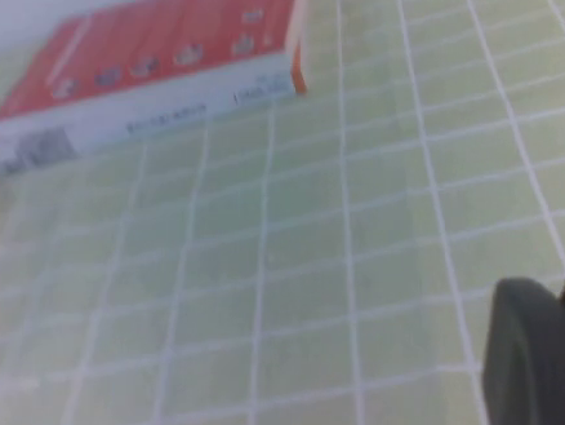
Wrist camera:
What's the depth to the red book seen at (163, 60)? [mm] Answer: Estimated at 570 mm.
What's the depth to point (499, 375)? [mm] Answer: Estimated at 117 mm.
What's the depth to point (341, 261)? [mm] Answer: Estimated at 390 mm.
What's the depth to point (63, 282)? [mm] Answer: Estimated at 458 mm.
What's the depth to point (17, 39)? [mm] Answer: Estimated at 811 mm.
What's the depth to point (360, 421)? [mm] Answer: Estimated at 315 mm.
